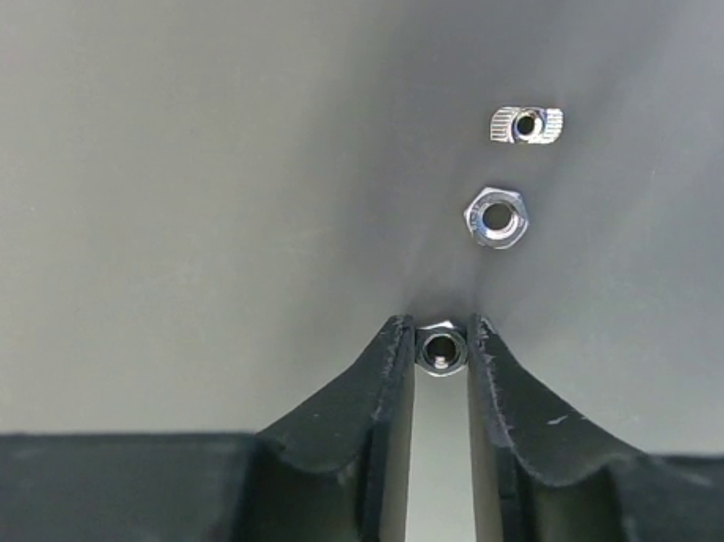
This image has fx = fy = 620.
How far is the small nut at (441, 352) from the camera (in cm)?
15.2
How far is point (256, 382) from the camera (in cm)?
15.6
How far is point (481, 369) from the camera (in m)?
0.107
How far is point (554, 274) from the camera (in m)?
0.147
